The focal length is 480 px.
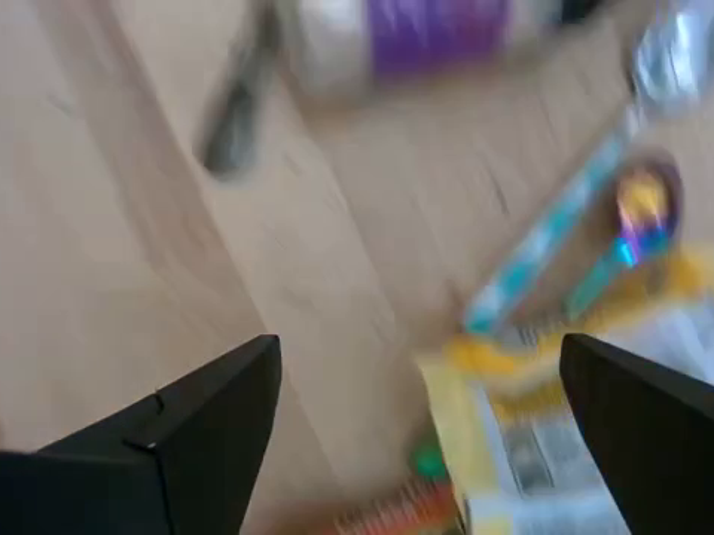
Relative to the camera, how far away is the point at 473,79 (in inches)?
7.32

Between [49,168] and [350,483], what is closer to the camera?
[49,168]

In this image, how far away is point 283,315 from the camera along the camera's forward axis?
17.4cm

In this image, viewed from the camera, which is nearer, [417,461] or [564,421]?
[564,421]

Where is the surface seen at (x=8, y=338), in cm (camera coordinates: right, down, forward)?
(-11.3, 2.3, 15.7)

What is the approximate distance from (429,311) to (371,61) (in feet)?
0.300

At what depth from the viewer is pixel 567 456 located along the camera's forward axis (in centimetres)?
14.1

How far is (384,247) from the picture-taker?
18.0 centimetres

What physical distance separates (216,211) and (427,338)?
0.091 metres

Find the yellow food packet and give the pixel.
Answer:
[527, 431]

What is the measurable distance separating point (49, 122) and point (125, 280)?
0.056 m

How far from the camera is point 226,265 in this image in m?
0.170

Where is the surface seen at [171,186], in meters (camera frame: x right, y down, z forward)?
(-0.063, -0.028, 0.166)

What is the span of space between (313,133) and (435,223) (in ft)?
0.186

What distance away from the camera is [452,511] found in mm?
167

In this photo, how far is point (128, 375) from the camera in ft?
0.539

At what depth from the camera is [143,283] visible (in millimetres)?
165

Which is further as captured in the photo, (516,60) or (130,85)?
(516,60)
